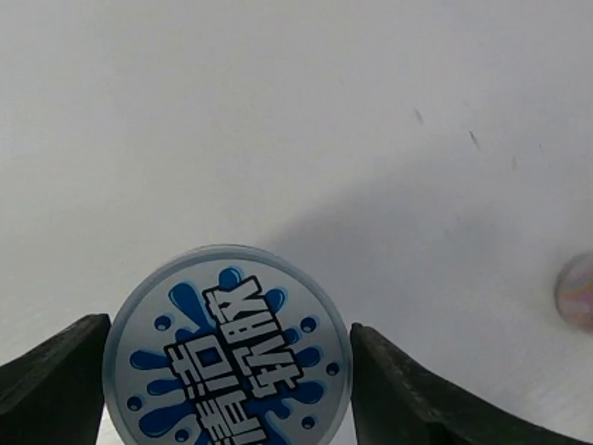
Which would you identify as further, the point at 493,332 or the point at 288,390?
the point at 493,332

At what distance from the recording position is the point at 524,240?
1.159ft

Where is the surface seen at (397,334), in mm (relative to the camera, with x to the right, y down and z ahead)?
(60, 67, 334)

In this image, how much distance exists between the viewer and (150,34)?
352 millimetres

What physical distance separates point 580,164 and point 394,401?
0.32 meters

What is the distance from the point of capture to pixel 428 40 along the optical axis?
372 mm

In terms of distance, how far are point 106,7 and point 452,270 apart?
10.66 inches

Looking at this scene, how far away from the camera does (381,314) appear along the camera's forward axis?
33.5 cm

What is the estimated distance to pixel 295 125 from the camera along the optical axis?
35.1 centimetres

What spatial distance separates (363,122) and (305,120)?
36 millimetres

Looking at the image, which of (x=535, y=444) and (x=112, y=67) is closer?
(x=535, y=444)

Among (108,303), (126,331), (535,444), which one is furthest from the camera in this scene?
(108,303)

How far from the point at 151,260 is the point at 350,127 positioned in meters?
0.15

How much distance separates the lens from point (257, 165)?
1.128 ft

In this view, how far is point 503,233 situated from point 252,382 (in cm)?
25.8

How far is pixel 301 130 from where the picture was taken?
1.151 ft

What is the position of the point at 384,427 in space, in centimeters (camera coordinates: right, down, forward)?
(1.7, 4.0, 10.6)

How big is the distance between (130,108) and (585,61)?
0.29 metres

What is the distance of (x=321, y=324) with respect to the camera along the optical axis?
14.0cm

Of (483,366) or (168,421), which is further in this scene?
(483,366)

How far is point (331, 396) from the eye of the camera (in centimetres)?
14.0

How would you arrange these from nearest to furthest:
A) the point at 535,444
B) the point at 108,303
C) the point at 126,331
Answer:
the point at 535,444, the point at 126,331, the point at 108,303

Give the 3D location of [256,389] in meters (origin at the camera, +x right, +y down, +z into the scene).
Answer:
(-0.010, 0.042, 0.137)
